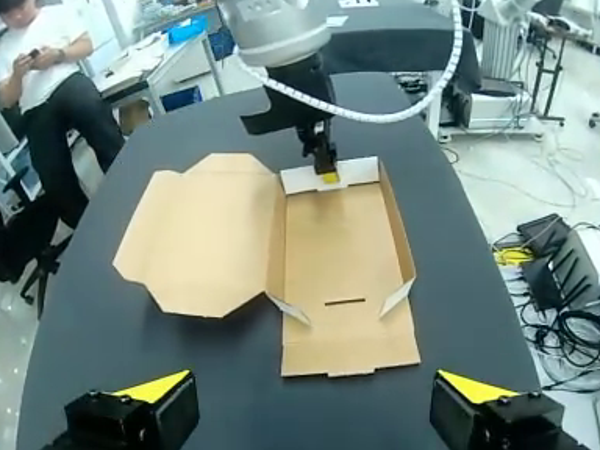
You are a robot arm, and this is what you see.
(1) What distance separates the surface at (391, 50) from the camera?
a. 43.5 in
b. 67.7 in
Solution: a. 43.5 in
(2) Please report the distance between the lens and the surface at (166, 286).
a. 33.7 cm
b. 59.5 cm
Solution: a. 33.7 cm
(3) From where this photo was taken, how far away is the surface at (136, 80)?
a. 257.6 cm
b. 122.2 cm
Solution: b. 122.2 cm
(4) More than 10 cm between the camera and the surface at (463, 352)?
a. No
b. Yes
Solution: b. Yes
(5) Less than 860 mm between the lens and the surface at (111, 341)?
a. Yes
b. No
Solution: a. Yes
